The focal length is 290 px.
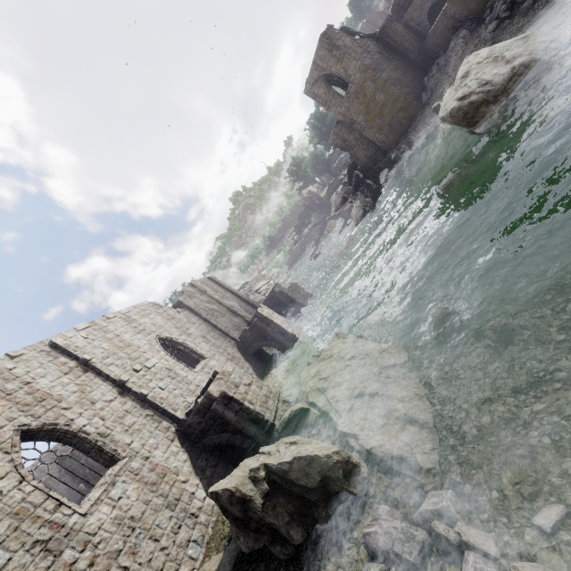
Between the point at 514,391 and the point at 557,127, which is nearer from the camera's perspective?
the point at 514,391

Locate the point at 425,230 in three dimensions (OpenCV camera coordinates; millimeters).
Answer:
(7665, -3012, 15672)

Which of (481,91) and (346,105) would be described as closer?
(481,91)

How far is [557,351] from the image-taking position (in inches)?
219

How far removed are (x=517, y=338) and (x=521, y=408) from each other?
1.80 meters

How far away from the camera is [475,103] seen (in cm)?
1238

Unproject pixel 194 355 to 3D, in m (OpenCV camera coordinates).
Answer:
(-5.70, 4.41, 17.97)

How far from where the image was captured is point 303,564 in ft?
20.5

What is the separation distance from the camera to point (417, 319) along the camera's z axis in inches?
408

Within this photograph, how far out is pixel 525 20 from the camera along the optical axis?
15.3 meters

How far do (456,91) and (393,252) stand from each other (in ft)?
27.8

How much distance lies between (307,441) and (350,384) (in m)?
2.66

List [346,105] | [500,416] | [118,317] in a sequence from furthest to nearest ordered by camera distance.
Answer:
[346,105] > [118,317] > [500,416]

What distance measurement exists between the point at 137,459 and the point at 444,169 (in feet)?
73.1

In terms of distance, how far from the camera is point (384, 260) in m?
18.2

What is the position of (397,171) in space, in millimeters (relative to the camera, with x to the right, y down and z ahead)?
(10534, -10702, 26859)

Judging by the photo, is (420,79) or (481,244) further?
(420,79)

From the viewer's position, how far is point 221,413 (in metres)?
11.4

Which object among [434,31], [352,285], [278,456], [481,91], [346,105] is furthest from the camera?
[346,105]

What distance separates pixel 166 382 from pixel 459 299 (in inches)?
522

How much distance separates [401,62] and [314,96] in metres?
8.83

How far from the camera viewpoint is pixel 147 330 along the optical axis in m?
17.0

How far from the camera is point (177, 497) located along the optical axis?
32.3 feet
